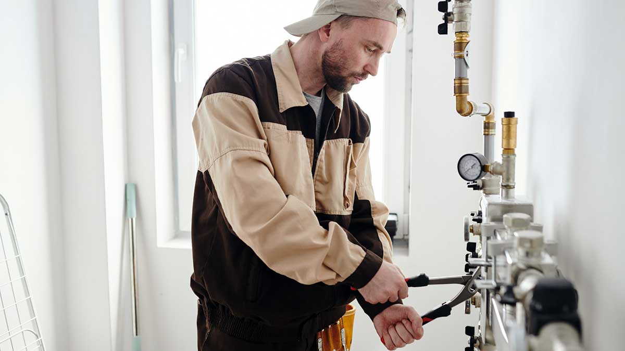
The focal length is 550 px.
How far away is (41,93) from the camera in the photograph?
82.9 inches

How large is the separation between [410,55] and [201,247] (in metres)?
1.27

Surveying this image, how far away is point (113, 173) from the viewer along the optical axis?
223 cm

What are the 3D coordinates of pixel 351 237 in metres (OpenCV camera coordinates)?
(0.10, 0.15, 1.36)

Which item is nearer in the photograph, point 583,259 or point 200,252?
point 583,259

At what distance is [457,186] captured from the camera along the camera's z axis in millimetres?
2096

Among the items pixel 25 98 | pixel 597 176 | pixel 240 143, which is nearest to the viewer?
pixel 597 176

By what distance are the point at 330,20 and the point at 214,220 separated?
58 centimetres

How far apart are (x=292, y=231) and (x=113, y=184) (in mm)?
1314

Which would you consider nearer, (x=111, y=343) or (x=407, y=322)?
(x=407, y=322)

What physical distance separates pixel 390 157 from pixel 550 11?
4.26 feet

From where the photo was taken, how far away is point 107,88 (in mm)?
2170

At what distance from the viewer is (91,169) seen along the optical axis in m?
2.19

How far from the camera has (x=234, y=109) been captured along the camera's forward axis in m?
1.26

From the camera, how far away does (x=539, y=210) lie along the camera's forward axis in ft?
3.62

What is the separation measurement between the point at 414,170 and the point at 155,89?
1117 mm

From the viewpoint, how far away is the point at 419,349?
218 centimetres

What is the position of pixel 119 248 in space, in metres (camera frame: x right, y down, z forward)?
(-0.80, 0.30, 2.29)

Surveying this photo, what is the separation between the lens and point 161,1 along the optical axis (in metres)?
2.34

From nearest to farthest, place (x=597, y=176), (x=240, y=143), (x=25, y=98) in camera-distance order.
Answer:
(x=597, y=176)
(x=240, y=143)
(x=25, y=98)

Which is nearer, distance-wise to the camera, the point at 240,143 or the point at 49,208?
the point at 240,143

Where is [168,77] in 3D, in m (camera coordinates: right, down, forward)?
(-0.63, -0.43, 2.40)

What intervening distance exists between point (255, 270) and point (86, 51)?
132 cm
